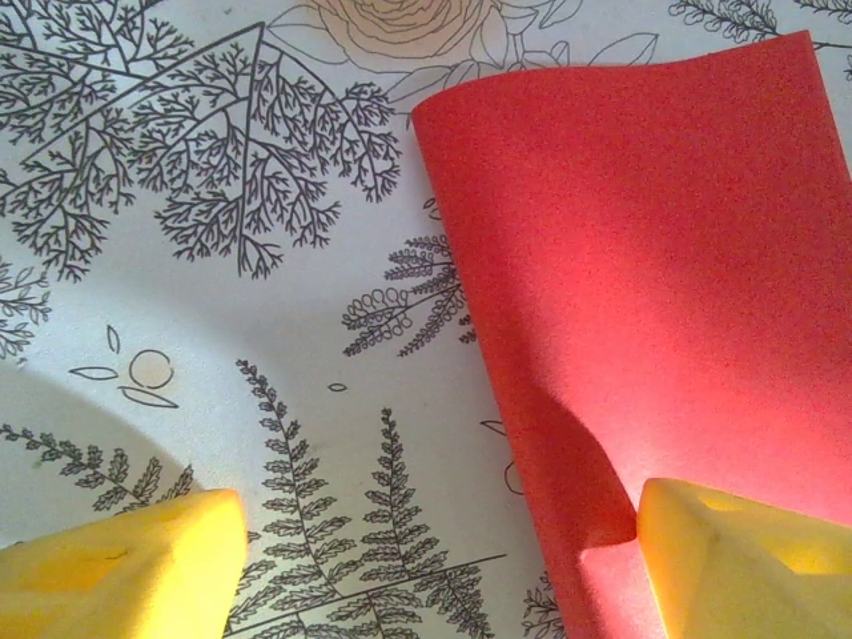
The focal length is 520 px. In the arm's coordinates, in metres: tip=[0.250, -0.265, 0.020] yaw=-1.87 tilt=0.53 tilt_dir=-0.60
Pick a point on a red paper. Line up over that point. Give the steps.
Red paper: pixel (648, 218)
Spot straight below the gripper: (434, 499)
Gap right in the picture ≈ 0.044 m
Gap up in the picture ≈ 0.054 m
Picture right, in the arm's axes = (cos(yaw), sin(yaw)) = (cos(-1.87), sin(-1.87)) = (-0.295, -0.956)
Picture up, in the arm's axes = (-sin(yaw), cos(yaw)) = (0.956, -0.295)
Move = gap right × picture right + gap up × picture up = 0.044 × (-0.295, -0.956) + 0.054 × (0.956, -0.295) = (0.039, -0.058) m
Target = tip + move = (0.250, -0.265) + (0.039, -0.058) = (0.289, -0.323) m
Length of the move = √(0.039² + (-0.058)²) = 0.070 m
Lined up before the move (within 0.02 m)? 0.070 ≥ 0.02, so no
